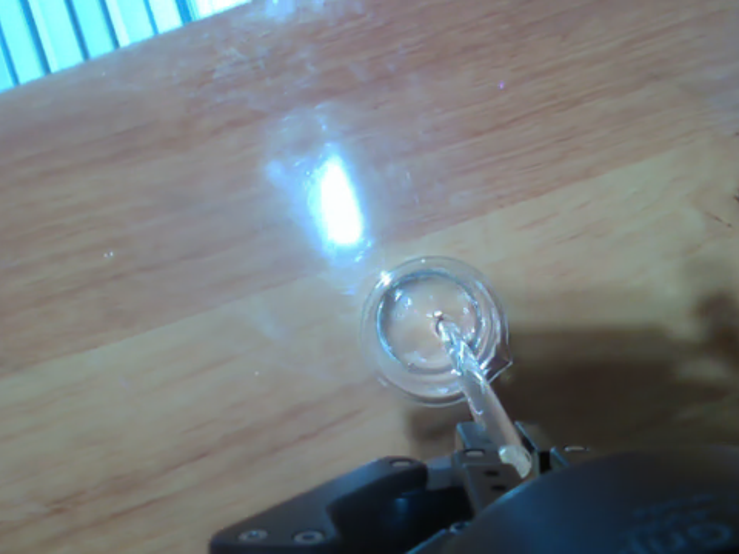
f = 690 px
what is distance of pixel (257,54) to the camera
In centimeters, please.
That's 42.1 cm.
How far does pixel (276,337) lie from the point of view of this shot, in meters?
Estimated at 0.426 m.
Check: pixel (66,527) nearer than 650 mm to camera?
yes
